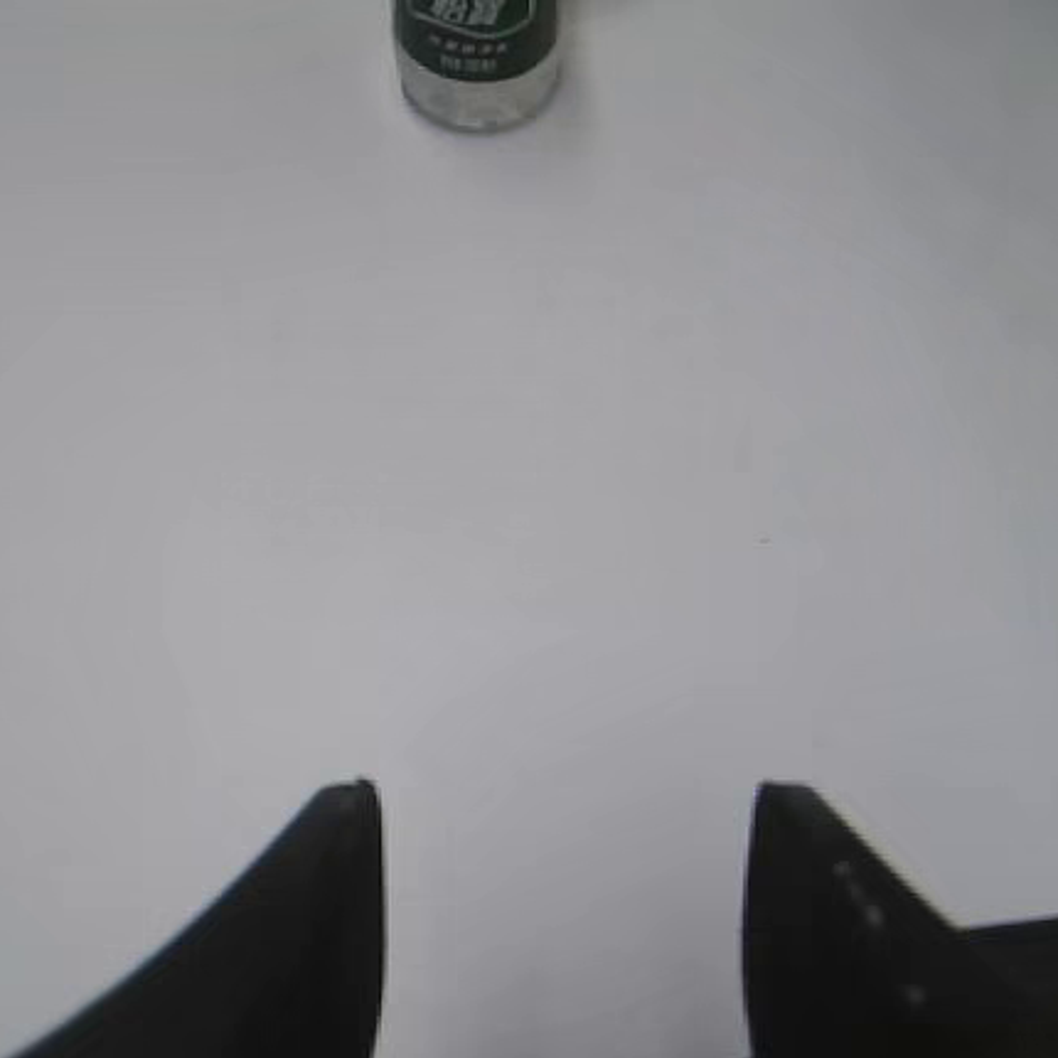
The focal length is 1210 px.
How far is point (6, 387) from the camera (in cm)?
37.8
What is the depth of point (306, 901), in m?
0.092
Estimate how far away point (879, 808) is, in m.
0.330
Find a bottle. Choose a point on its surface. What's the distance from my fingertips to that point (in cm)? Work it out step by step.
Where the fingertips would meet: pixel (559, 866), depth ≈ 12.0 cm
Bottle: pixel (478, 60), depth ≈ 40.3 cm
Forward = object depth − fingertip depth = 40.3 − 12.0 = 28.3 cm
Right of the fingertips ≈ -2.2 cm
Down from the fingertips ≈ -19.3 cm
Straight-line distance = √(forward² + right² + down²) = √(28.3² + (-2.2)² + (-19.3)²) = 34.3 cm
